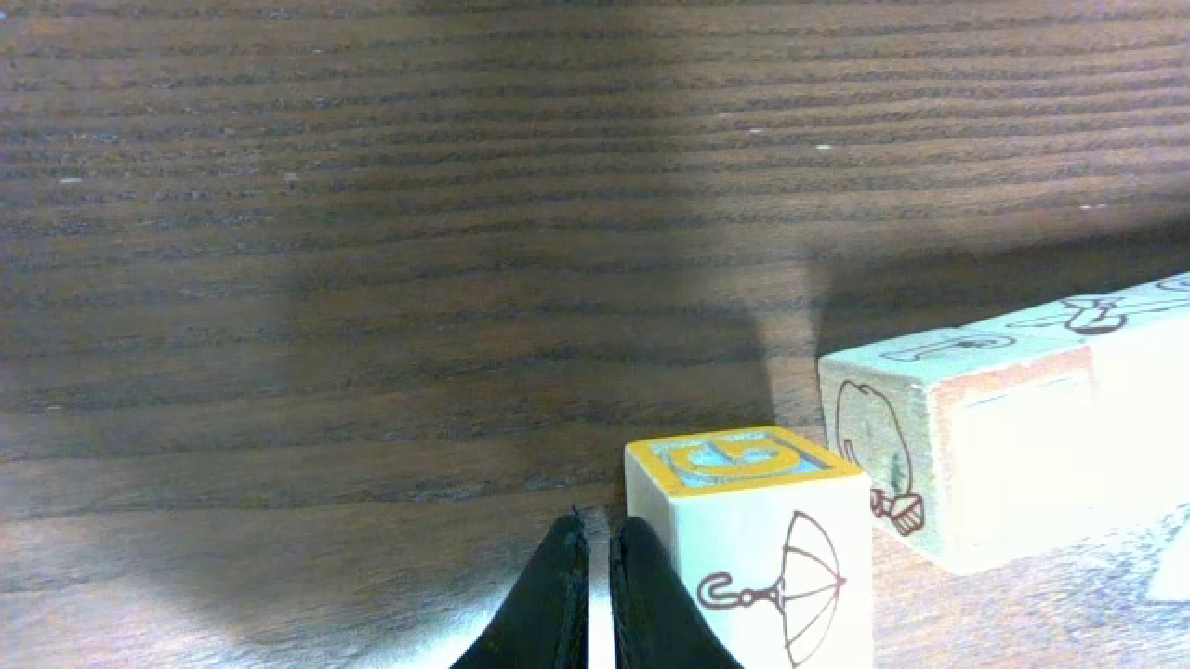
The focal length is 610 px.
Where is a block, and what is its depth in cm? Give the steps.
Position in the image: (750, 500)
Opposite edges: (666, 549), (870, 545)
Size in the image = √((870 - 666)² + (549 - 545)²) = 204 px
Real size ≈ 2.9 cm
Depth = focal length × real size / size in the image = 610 × 2.9 / 204 = 8.7 cm
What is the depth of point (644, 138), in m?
0.104
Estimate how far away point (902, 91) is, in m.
0.112
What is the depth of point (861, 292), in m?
0.114
